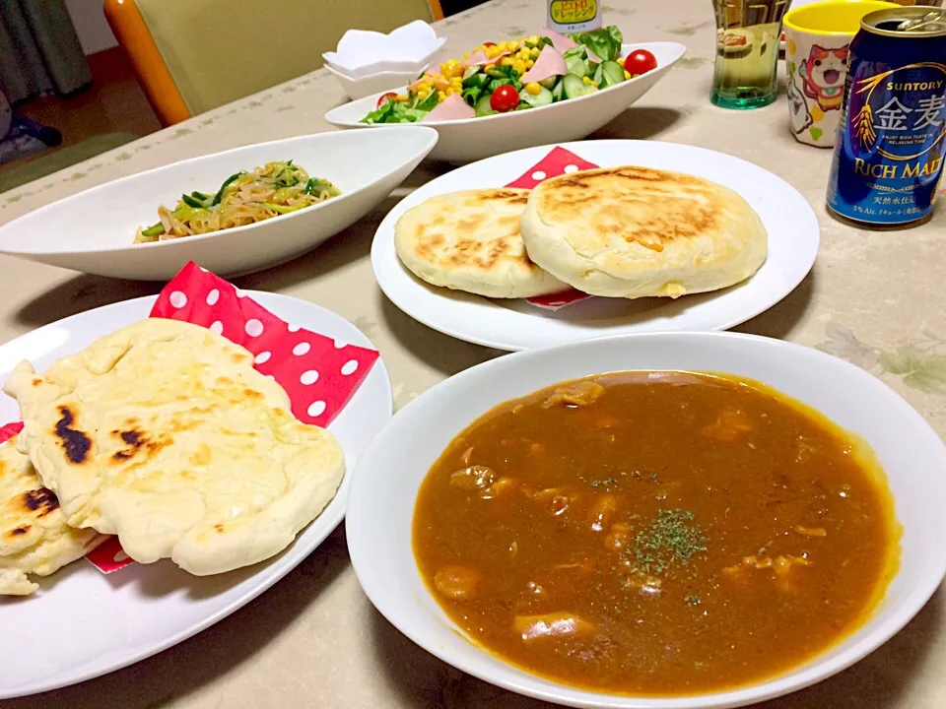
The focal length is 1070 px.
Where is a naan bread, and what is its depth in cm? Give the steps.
Position in the image: (641, 233)
Edge pixels: (523, 224), (766, 241)
Apparent size = sqrt((766 - 523)^2 + (241 - 224)^2) = 244 px
Real size ≈ 13.1 cm
Depth = focal length * real size / apparent size = 1070 * 13.1 / 244 = 57.4 cm
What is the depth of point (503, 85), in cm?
80.2
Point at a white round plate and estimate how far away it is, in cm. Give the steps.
Position in the image: (608, 313)
Edge pixels: (379, 282), (817, 230)
Apparent size = sqrt((817 - 379)^2 + (282 - 230)^2) = 441 px
Real size ≈ 24.3 cm
Depth = focal length * real size / apparent size = 1070 * 24.3 / 441 = 59.0 cm
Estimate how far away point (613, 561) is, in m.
0.437
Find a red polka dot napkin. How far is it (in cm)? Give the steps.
Position in the image: (271, 343)
Edge pixels: (170, 282), (354, 392)
Apparent size = sqrt((354 - 170)^2 + (392 - 282)^2) = 214 px
Real size ≈ 11.7 cm
Depth = focal length * real size / apparent size = 1070 * 11.7 / 214 = 58.5 cm
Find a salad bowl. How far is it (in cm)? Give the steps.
Position in the image: (532, 119)
Edge pixels: (325, 119), (683, 54)
Apparent size = sqrt((683 - 325)^2 + (119 - 54)^2) = 364 px
Real size ≈ 25.9 cm
Depth = focal length * real size / apparent size = 1070 * 25.9 / 364 = 76.1 cm
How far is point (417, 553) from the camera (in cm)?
44.8
